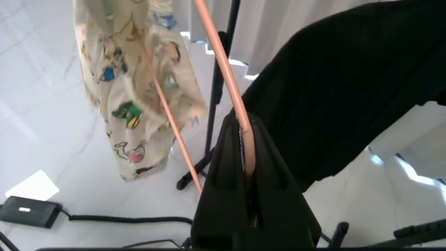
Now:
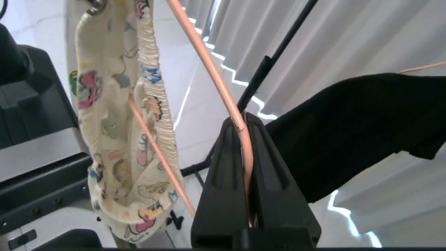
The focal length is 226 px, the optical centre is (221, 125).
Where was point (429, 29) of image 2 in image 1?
out of view
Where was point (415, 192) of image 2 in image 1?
[430, 107]
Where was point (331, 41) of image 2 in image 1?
out of view
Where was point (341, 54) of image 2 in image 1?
out of view
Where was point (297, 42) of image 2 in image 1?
out of view
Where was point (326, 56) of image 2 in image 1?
out of view
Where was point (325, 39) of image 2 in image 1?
out of view
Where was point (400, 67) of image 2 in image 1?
out of view
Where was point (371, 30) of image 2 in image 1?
out of view
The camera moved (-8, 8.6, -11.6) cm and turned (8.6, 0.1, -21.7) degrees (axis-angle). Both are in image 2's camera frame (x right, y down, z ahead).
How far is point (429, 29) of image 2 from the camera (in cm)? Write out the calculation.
In image 1: out of view, so can't triangulate
Estimated depth ≈ 86.6 cm
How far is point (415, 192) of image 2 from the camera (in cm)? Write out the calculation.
In image 1: (430, 107)
Lens distortion: too large to triangulate
Estimated depth ≈ 104.6 cm
